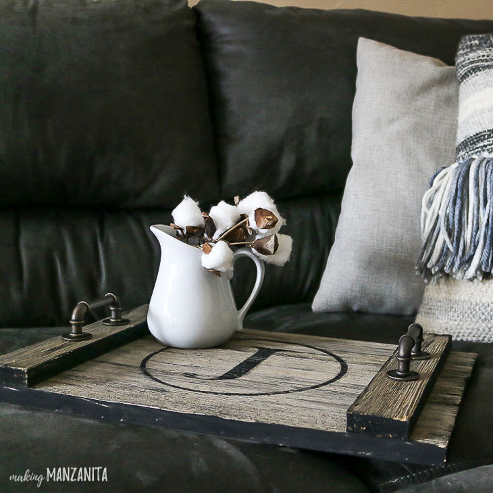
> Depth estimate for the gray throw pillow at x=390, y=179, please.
152.3 cm
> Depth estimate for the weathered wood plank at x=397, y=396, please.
100.2 cm
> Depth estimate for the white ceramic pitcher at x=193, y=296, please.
119.5 cm
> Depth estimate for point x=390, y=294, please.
151.1 cm
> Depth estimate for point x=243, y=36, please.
167.9 cm
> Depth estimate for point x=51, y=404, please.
106.5 cm
